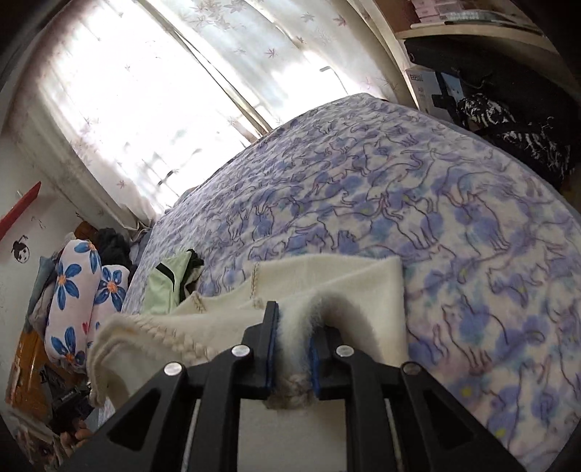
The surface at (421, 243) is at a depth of 29.5 cm.
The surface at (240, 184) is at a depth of 79.1 cm.
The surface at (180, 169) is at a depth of 122.7 cm.
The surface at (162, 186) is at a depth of 128.0 cm.
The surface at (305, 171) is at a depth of 58.9 cm.
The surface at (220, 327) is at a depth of 12.5 cm.
